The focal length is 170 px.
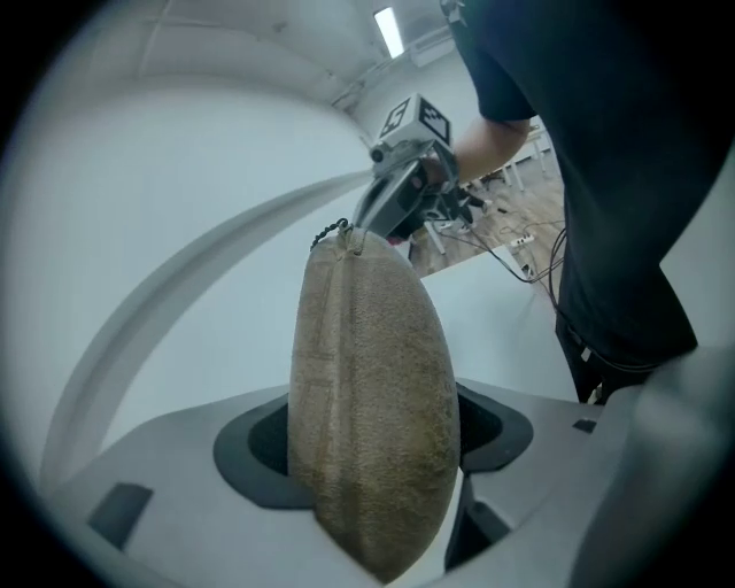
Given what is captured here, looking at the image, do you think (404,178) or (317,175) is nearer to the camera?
(404,178)

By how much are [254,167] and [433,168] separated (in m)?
1.216

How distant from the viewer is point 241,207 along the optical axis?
0.701 metres

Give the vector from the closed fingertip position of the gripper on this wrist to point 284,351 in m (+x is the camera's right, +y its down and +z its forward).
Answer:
(-0.467, 0.254, 0.704)

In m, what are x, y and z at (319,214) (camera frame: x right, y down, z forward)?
(-0.466, -0.684, 1.406)

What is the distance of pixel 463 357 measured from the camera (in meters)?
0.368

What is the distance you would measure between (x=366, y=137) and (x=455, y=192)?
4255 millimetres

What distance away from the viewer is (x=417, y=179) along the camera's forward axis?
149 mm

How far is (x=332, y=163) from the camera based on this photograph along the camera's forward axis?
1.569 m

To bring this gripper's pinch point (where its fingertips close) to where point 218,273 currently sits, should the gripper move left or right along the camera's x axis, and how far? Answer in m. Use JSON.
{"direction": "left", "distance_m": 0.747}

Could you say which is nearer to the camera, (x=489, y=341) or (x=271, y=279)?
(x=489, y=341)

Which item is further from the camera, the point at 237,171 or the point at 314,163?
the point at 314,163

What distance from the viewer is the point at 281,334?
83.7 cm

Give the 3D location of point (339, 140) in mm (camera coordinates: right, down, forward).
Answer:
(-475, -2129, 1954)

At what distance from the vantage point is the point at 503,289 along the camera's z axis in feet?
1.374

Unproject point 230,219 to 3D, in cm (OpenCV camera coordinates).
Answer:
(-68.4, -34.8, 65.8)

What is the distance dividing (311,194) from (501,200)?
2670 millimetres

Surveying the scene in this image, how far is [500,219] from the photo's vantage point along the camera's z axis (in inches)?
73.13

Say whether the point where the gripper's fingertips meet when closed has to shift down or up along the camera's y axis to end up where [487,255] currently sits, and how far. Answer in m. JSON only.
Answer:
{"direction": "up", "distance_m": 0.185}

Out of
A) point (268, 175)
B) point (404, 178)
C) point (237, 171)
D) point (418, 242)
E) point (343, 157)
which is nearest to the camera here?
point (404, 178)

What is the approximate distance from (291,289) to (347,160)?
1895 mm

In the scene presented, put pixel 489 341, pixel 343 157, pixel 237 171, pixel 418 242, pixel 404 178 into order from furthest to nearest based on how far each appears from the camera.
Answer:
pixel 418 242 > pixel 343 157 > pixel 237 171 > pixel 489 341 > pixel 404 178

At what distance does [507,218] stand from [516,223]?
207 mm

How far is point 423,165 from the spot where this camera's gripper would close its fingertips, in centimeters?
18.9

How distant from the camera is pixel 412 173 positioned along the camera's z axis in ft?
0.474

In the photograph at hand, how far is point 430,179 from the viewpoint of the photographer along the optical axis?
16.1 cm

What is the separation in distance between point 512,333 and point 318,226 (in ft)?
4.652
